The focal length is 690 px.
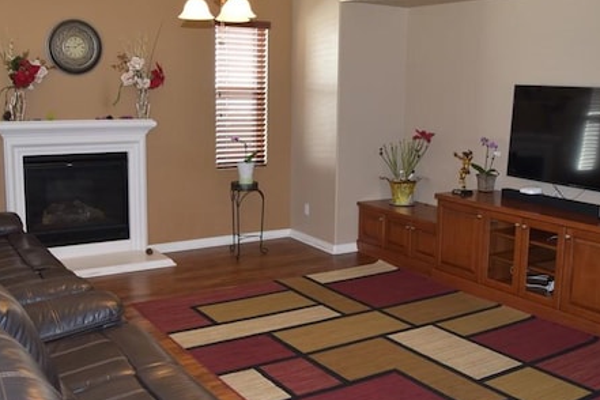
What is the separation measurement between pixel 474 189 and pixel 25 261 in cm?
368

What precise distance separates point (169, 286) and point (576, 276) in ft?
10.2

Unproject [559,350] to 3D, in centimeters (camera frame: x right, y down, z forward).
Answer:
(165, 96, 434)

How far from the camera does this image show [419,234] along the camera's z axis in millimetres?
6028

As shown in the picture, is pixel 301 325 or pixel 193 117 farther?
pixel 193 117

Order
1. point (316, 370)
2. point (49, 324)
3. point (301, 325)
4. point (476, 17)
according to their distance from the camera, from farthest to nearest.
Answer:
point (476, 17)
point (301, 325)
point (316, 370)
point (49, 324)

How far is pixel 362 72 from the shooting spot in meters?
6.58

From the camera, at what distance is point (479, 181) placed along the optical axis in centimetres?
579

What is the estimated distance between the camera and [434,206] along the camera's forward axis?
21.5ft

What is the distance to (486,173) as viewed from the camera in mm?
5742

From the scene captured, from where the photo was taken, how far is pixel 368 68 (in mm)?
6599

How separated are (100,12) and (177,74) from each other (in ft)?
2.88

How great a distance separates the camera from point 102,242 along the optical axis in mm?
6408

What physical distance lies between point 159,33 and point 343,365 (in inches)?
149

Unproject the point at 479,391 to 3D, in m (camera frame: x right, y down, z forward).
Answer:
(0.99, 1.05, 3.77)

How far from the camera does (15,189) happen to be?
593 cm

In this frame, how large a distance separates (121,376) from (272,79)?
4.71 m

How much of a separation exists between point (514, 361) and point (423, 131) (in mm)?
2911

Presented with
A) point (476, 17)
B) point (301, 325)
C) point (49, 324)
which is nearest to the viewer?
point (49, 324)

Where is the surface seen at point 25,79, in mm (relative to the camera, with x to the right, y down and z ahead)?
(-2248, -987, 5697)

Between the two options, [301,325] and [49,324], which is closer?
[49,324]

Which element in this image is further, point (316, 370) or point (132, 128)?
point (132, 128)

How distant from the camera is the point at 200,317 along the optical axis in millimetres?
4891
